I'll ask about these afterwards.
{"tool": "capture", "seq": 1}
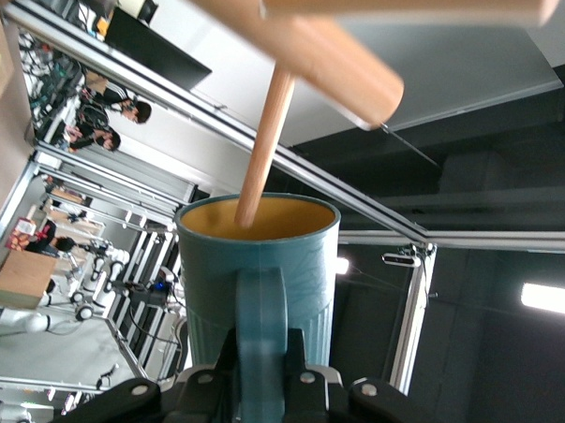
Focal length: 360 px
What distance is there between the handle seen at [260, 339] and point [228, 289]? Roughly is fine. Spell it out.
three centimetres
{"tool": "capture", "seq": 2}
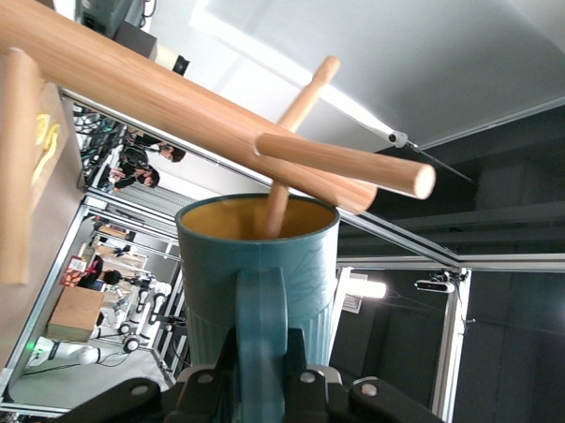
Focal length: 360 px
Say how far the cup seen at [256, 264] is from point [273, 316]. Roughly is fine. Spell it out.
two centimetres
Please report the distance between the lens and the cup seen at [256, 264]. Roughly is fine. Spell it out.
fourteen centimetres
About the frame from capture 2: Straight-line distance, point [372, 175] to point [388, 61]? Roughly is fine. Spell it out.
two hundred ninety-six centimetres
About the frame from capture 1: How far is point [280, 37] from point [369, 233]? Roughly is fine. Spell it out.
one hundred twenty-four centimetres
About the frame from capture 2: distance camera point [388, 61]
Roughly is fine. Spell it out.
two hundred seventy-three centimetres
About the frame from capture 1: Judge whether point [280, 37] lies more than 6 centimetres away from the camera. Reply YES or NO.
YES
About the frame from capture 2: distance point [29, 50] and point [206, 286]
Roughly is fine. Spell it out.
eleven centimetres
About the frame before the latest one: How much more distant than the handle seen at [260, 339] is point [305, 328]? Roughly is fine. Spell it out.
three centimetres
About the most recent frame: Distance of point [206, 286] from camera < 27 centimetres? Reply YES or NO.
YES
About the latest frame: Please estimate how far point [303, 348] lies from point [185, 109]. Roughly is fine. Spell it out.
eleven centimetres
